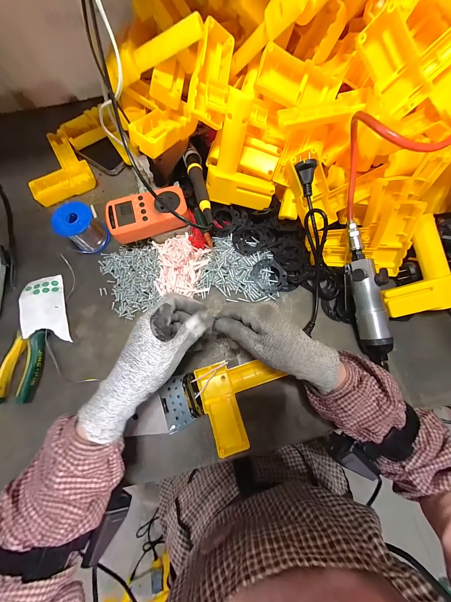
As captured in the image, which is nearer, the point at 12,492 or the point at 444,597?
the point at 444,597

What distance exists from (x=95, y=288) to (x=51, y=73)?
0.482 m

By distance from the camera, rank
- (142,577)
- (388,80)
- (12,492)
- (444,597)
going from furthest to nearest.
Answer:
(142,577), (388,80), (12,492), (444,597)

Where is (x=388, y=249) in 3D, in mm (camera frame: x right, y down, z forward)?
(287, -90, 384)

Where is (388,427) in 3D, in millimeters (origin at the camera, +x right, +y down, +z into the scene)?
(194, 151, 259)

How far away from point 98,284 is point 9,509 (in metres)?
0.287

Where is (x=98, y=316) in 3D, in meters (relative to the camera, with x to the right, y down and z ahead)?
(-0.213, 0.025, 0.366)

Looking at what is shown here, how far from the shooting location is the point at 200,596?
20.2cm

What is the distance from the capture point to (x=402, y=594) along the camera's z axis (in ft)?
0.544

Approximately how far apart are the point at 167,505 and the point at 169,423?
322 mm

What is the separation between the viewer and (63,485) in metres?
0.192

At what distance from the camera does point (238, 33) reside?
34.6cm

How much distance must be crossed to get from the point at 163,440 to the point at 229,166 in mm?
428

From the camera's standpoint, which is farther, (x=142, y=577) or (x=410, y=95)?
(x=142, y=577)

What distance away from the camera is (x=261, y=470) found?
1.294 ft

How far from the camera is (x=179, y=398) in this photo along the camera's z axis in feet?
1.006

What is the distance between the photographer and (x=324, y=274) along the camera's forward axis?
373 millimetres

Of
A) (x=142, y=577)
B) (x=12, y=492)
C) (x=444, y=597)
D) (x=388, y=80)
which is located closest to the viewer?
(x=444, y=597)

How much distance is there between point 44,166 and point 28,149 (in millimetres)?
52

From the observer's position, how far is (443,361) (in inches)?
13.80

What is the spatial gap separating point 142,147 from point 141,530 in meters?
1.310

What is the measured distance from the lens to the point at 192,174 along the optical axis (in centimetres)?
35.4

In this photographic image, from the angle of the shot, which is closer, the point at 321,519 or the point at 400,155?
the point at 321,519
